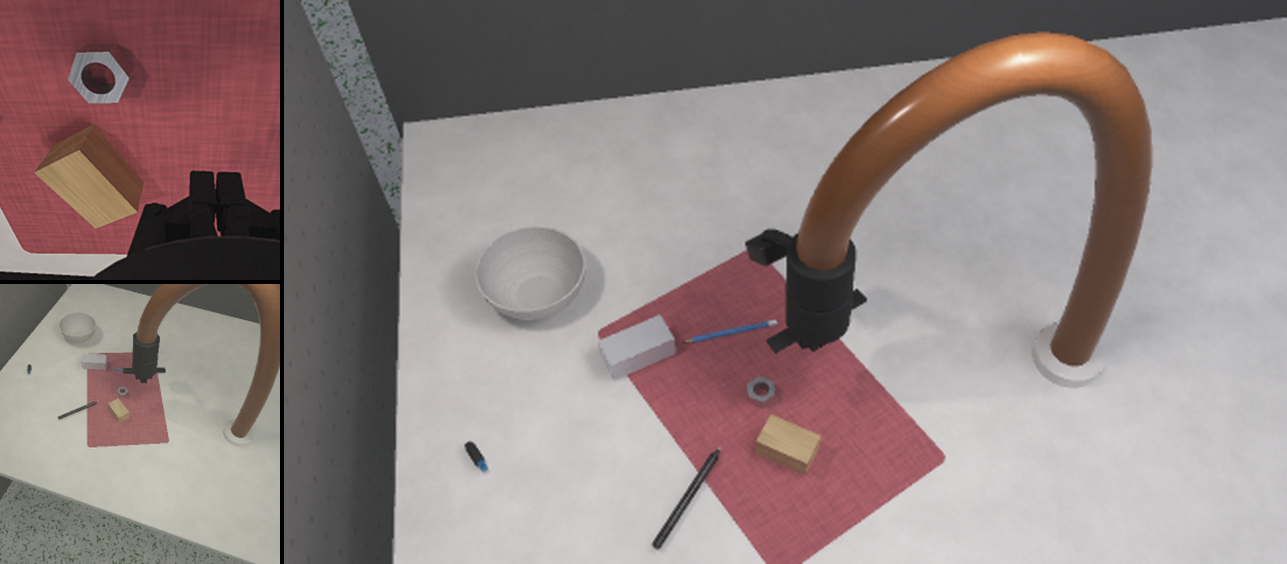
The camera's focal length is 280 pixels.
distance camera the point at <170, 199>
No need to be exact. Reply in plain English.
That's 24cm.
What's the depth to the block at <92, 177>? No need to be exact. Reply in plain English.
Around 20cm.
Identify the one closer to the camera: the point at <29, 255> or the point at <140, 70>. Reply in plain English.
The point at <140, 70> is closest.
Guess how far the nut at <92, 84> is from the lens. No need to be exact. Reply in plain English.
The nut at <92, 84> sits about 18cm away.
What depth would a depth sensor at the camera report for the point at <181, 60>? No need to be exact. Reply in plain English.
I'd say 17cm.
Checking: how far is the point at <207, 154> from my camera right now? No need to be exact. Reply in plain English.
The camera is 21cm from the point at <207, 154>.
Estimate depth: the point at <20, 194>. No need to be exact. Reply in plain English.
About 26cm from the camera.
